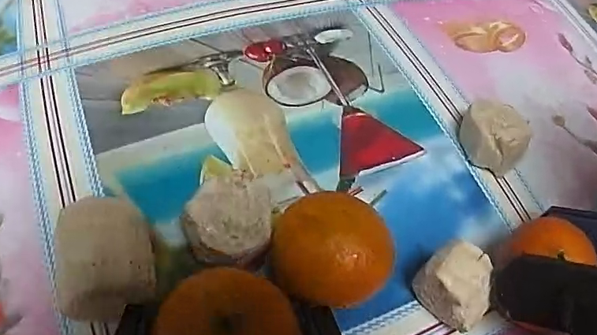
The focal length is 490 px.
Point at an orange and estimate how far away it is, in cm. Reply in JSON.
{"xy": [333, 252], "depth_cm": 11.3}
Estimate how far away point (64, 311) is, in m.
0.114
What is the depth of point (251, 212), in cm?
12.6
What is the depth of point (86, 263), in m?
0.112
